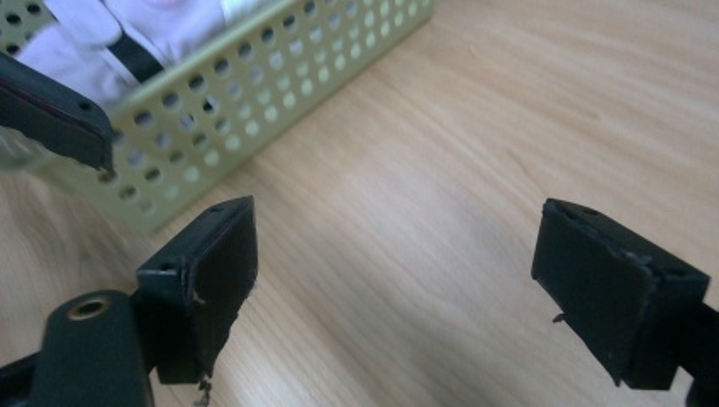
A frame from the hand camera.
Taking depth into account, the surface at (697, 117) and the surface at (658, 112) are 0.02 meters apart.
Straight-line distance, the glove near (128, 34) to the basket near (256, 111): 0.09 meters.
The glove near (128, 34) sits 0.21 meters from the camera.
